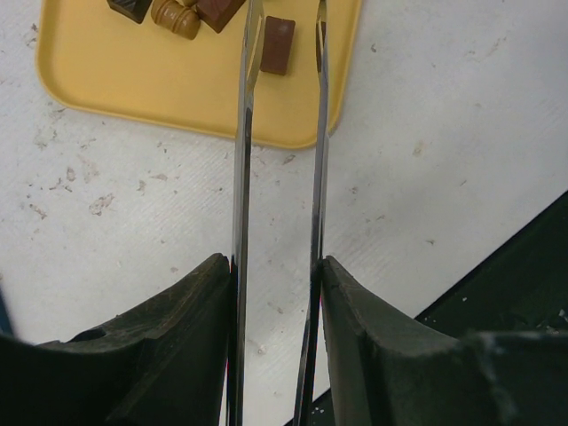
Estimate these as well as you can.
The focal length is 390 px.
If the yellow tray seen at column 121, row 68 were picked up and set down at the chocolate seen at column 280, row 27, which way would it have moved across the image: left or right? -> right
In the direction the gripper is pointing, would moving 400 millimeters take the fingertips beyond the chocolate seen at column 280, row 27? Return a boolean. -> true
